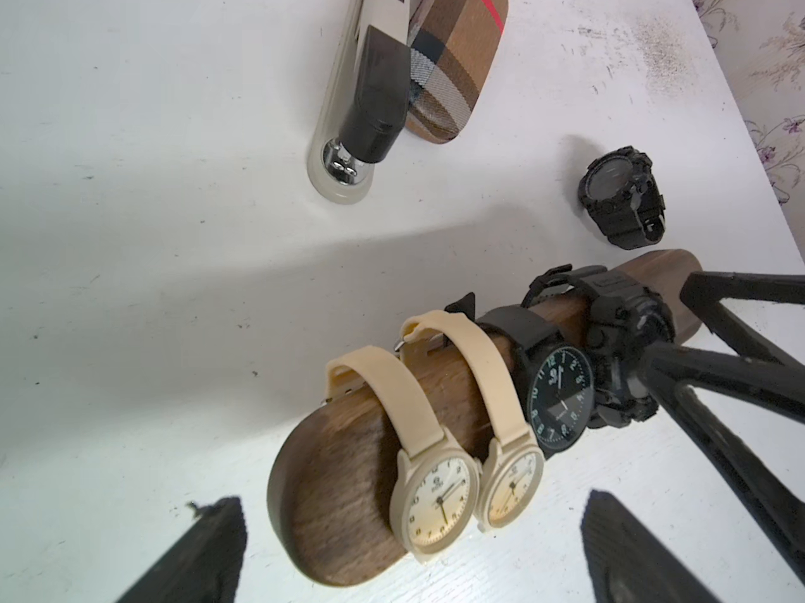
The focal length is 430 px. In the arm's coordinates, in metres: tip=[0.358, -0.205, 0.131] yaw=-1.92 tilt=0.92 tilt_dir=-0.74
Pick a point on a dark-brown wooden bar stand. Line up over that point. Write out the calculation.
Dark-brown wooden bar stand: pixel (333, 469)
Where the gripper would land: (362, 499)
Gap right in the image ≈ -0.009 m
Gap up in the image ≈ 0.008 m
Image right, in the arm's axes = (cos(yaw), sin(yaw)) = (cos(-1.92), sin(-1.92)) = (-0.342, -0.940)
Image up, in the arm's axes = (-sin(yaw), cos(yaw)) = (0.940, -0.342)
Move = gap right · image right + gap up · image up = -0.009 · (-0.342, -0.940) + 0.008 · (0.940, -0.342) = (0.011, 0.006) m
Goal = tip + move = (0.358, -0.205) + (0.011, 0.006) = (0.369, -0.199) m
Distance to move = √(0.011² + 0.006²) = 0.013 m
Lined up before moving (within 0.02 m)? 0.013 < 0.02, so yes
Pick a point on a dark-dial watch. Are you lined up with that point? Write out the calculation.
Dark-dial watch: pixel (552, 374)
Where the gripper would land: (362, 499)
Gap right in the image ≈ 0.075 m
Gap up in the image ≈ 0.038 m
Image right, in the arm's axes = (cos(yaw), sin(yaw)) = (cos(-1.92), sin(-1.92)) = (-0.342, -0.940)
Image up, in the arm's axes = (-sin(yaw), cos(yaw)) = (0.940, -0.342)
Move = gap right · image right + gap up · image up = 0.075 · (-0.342, -0.940) + 0.038 · (0.940, -0.342) = (0.010, -0.083) m
Goal = tip + move = (0.358, -0.205) + (0.010, -0.083) = (0.368, -0.288) m
Distance to move = √(0.010² + (-0.083)²) = 0.084 m
Lined up (within 0.02 m)? 0.084 ≥ 0.02, so no
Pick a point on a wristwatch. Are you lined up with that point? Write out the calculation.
Wristwatch: pixel (434, 495)
Where the gripper would land: (362, 499)
Gap right in the image ≈ 0.022 m
Gap up in the image ≈ 0.000 m
Image right, in the arm's axes = (cos(yaw), sin(yaw)) = (cos(-1.92), sin(-1.92)) = (-0.342, -0.940)
Image up, in the arm's axes = (-sin(yaw), cos(yaw)) = (0.940, -0.342)
Move = gap right · image right + gap up · image up = 0.022 · (-0.342, -0.940) + 0.000 · (0.940, -0.342) = (-0.008, -0.021) m
Goal = tip + move = (0.358, -0.205) + (-0.008, -0.021) = (0.350, -0.226) m
Distance to move = √((-0.008)² + (-0.021)²) = 0.022 m
Lined up (within 0.02 m)? 0.022 ≥ 0.02, so no
